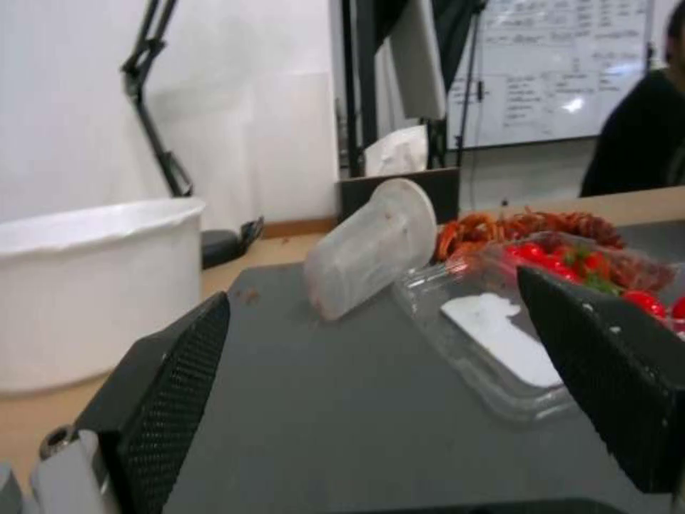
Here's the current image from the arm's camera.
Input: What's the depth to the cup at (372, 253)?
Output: 34.0 cm
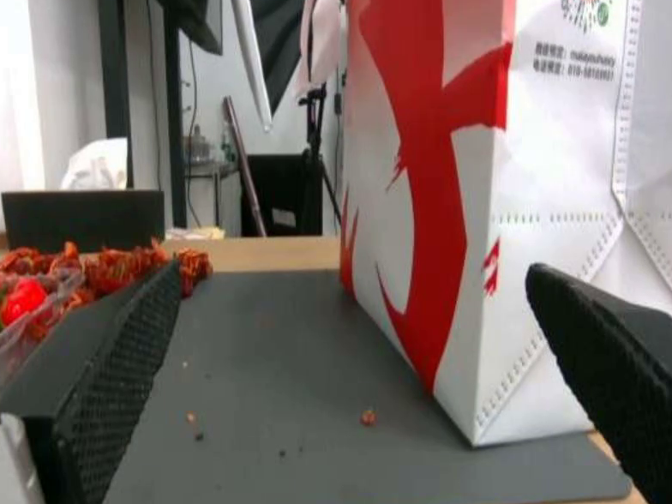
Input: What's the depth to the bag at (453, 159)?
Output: 22.7 cm
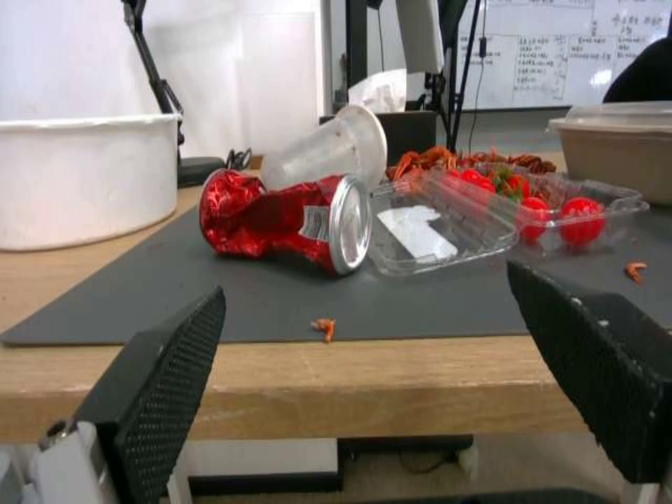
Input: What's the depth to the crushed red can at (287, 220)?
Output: 25.6 cm
